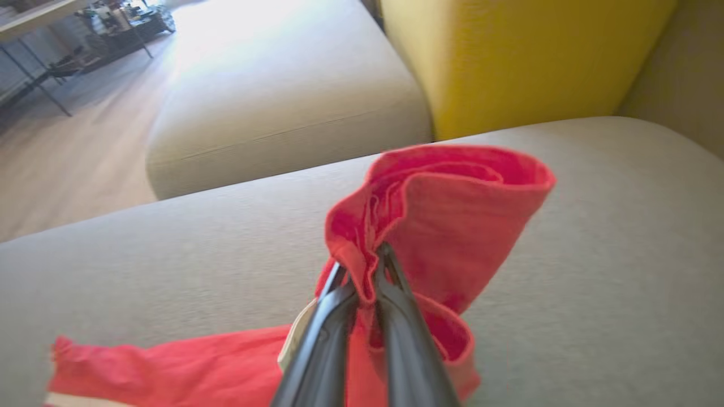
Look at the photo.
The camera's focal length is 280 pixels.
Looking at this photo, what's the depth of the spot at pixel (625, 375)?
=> 17.6 centimeters
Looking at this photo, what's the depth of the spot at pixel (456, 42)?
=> 40.6 centimeters
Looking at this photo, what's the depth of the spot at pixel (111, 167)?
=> 114.5 centimeters
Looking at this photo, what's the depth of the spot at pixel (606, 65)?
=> 40.0 centimeters
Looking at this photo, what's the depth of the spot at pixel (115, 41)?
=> 205.9 centimeters
